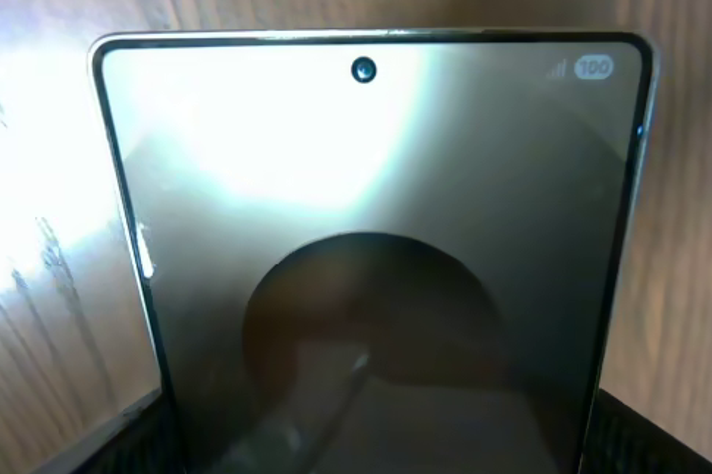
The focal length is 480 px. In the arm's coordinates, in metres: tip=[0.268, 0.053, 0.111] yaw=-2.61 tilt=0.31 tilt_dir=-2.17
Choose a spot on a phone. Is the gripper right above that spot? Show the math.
Phone: at (376, 178)
Spot straight below the gripper: (386, 415)
Gap right in the picture ≈ -0.005 m
Gap up in the picture ≈ 0.051 m
Picture right, in the arm's axes = (cos(yaw), sin(yaw)) = (cos(-2.61), sin(-2.61)) = (-0.862, -0.507)
Picture up, in the arm's axes = (-sin(yaw), cos(yaw)) = (0.507, -0.862)
Move = gap right · picture right + gap up · picture up = -0.005 · (-0.862, -0.507) + 0.051 · (0.507, -0.862) = (0.030, -0.041) m
New position = tip + move = (0.268, 0.053) + (0.030, -0.041) = (0.298, 0.012) m
Length of the move = √(0.030² + (-0.041)²) = 0.051 m
Lined up (within 0.02 m)? 0.051 ≥ 0.02, so no
